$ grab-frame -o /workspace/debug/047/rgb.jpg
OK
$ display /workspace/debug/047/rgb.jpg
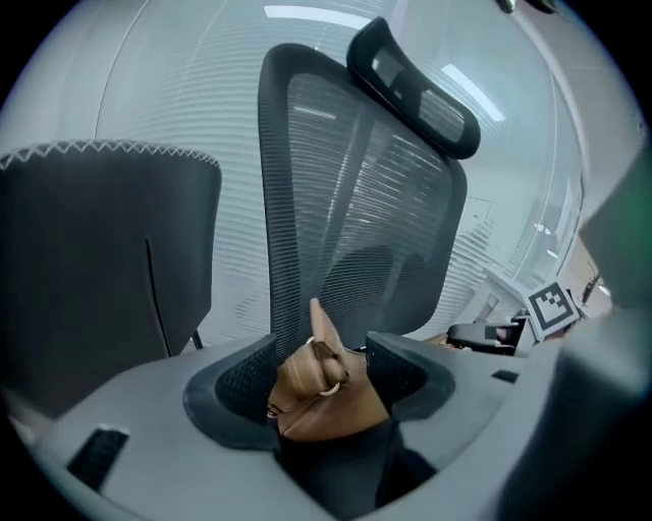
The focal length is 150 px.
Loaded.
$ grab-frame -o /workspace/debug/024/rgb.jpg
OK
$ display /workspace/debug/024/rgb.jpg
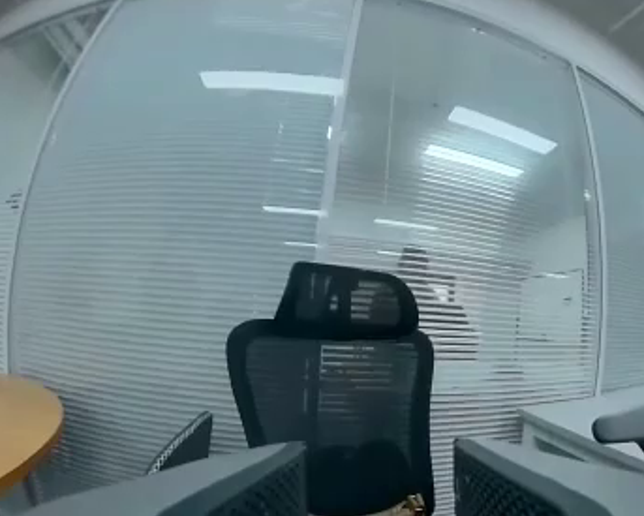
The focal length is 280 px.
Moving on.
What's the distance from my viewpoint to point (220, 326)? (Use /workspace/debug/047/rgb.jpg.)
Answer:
35.4 cm
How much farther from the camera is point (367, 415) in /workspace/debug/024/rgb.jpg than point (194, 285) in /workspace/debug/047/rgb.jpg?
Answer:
37.5 cm
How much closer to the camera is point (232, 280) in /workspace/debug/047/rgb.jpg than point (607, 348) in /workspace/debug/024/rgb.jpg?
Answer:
43.4 cm
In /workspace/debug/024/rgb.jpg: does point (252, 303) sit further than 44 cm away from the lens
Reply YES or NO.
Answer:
YES
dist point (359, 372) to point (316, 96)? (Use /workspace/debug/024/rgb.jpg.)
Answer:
85.6 cm
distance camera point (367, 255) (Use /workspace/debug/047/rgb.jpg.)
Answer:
22.9 cm
